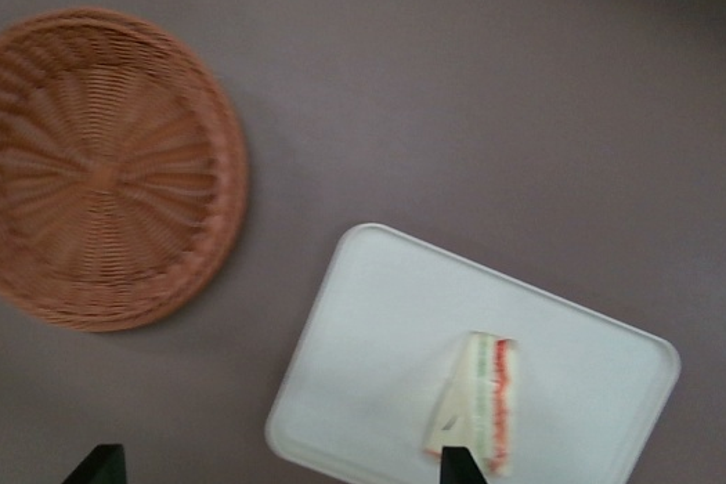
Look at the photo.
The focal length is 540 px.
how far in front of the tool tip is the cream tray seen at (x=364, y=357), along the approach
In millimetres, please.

The cream tray seen at (x=364, y=357) is 387 millimetres ahead.

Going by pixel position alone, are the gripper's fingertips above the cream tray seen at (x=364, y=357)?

No.

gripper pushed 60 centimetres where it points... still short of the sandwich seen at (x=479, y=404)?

No

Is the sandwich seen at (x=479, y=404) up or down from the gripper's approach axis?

To aim directly at the sandwich seen at (x=479, y=404), the end effector must shift, in its own frame, down.

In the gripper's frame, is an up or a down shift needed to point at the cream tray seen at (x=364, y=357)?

In gripper coordinates, pointing straight at the cream tray seen at (x=364, y=357) requires the gripper to move down.

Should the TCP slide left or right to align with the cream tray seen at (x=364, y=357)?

From what I can see, right.

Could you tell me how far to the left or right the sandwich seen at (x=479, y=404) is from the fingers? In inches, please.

It comes to 6.9 inches to the right.

